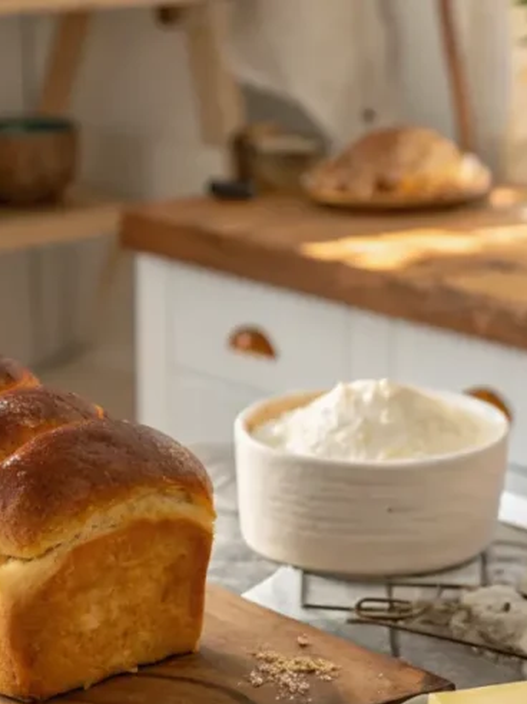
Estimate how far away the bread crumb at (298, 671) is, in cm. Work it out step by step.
Edges: (250, 670), (333, 679)
Actual size ≈ 5.2 cm
Size in the image = √((333 − 250)² + (679 − 670)²) = 83 px
Focal length ≈ 1840 px
Distance from the camera = focal length × actual size ÷ size in the image = 1840 × 5.2 ÷ 83 = 115.3 cm
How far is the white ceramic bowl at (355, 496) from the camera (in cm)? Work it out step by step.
Edges: (236, 482), (504, 482)
Actual size ≈ 18.5 cm
Size in the image = 504 − 236 = 268 px
Distance from the camera = focal length × actual size ÷ size in the image = 1840 × 18.5 ÷ 268 = 127.0 cm
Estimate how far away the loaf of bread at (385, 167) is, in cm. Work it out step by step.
Edges: (303, 176), (492, 176)
Actual size ≈ 28.7 cm
Size in the image = 492 − 303 = 189 px
Distance from the camera = focal length × actual size ÷ size in the image = 1840 × 28.7 ÷ 189 = 279.4 cm
